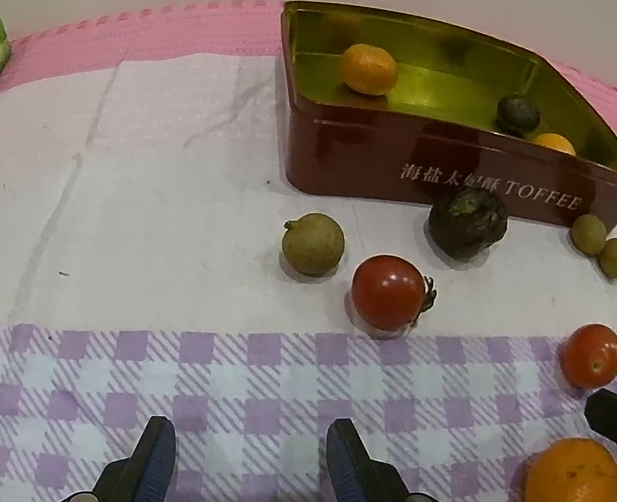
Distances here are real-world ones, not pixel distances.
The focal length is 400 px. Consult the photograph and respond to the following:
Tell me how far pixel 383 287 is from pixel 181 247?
8.9cm

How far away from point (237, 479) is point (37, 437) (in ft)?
0.257

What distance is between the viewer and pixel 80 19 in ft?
1.199

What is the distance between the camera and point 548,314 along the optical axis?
174 mm

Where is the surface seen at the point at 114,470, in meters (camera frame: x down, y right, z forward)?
(0.053, -0.047, 0.078)

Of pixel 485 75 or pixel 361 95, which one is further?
pixel 485 75

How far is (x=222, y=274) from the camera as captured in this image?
0.164 metres

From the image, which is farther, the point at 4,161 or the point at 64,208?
the point at 4,161

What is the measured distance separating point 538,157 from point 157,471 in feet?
0.700

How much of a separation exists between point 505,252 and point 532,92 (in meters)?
0.223

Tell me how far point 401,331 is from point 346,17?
10.00 inches

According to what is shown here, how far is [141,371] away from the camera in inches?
5.21

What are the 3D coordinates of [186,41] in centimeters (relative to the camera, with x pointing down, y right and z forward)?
(-19.7, -10.1, 31.7)

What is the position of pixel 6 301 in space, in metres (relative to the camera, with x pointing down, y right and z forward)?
(0.017, -0.137, 0.142)

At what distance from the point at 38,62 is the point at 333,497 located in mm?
437

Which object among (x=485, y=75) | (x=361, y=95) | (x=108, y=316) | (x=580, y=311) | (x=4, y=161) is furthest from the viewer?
(x=485, y=75)

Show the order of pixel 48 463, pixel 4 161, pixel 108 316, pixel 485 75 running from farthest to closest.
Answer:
1. pixel 485 75
2. pixel 4 161
3. pixel 108 316
4. pixel 48 463

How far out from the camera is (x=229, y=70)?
0.921ft

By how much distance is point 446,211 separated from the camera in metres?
0.181

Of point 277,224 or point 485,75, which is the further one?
point 485,75

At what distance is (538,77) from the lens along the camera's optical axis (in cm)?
29.9

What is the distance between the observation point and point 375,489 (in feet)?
0.255

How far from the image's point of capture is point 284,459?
12.1cm
